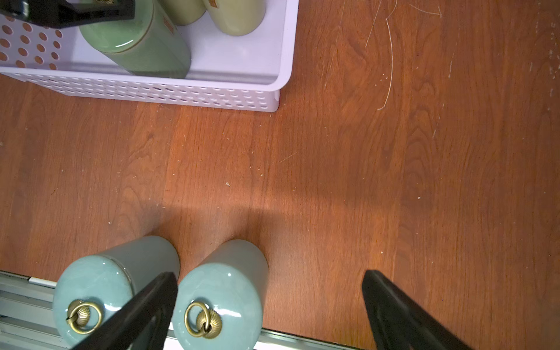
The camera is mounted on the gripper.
On which side, left or right, of the fingers is the pale blue tea canister seen at <103, 278>?
Left

On which side, left or right, of the fingers is the basket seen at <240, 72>?
Left

On which side, left or right, of the fingers is the green canister seen at <142, 43>?
Left

Compute the up-down displacement of the green canister seen at <142, 43> from the gripper's pointing axis in the gripper's own frame.
Up by 108mm

How far does the TCP still need to travel forward to reach the level of the pale blue tea canister seen at <103, 278>?
48mm

up or down, gripper frame, gripper line to the basket, how far
Up by 82mm

